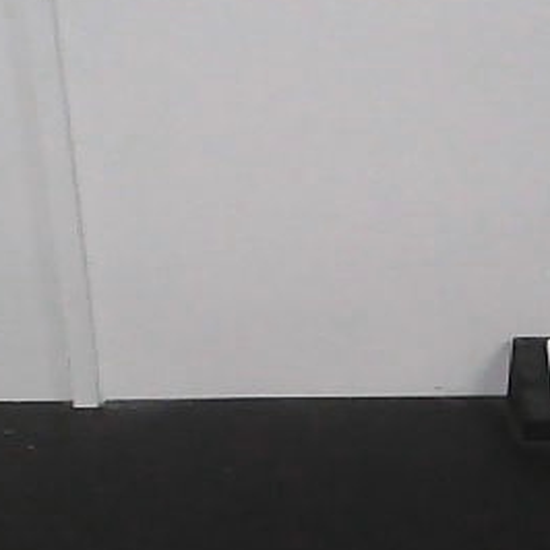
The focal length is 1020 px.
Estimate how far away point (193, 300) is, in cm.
101.1
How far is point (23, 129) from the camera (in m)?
0.935
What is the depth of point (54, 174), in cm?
93.8
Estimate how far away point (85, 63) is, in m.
0.911
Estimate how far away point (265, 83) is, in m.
0.921
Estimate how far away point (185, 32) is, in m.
0.899
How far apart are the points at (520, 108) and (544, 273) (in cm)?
16.6
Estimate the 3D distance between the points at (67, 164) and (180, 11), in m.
0.175
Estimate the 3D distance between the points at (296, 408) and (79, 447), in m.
0.219
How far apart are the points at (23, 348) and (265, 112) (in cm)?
34.5
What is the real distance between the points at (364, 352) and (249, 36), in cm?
33.2
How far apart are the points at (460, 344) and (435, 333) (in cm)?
2.8
